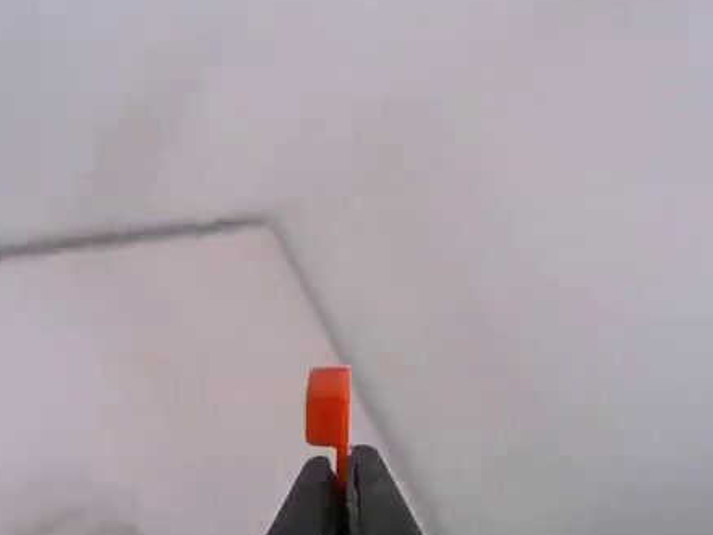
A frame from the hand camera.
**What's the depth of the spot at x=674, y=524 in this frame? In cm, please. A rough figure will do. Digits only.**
87

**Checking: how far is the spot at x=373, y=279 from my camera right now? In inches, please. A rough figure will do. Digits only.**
40

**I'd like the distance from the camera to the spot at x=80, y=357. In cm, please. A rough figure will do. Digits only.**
62

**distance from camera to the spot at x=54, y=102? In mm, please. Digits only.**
446

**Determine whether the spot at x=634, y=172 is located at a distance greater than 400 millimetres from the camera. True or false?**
True.

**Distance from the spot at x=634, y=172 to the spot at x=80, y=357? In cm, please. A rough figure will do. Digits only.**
71

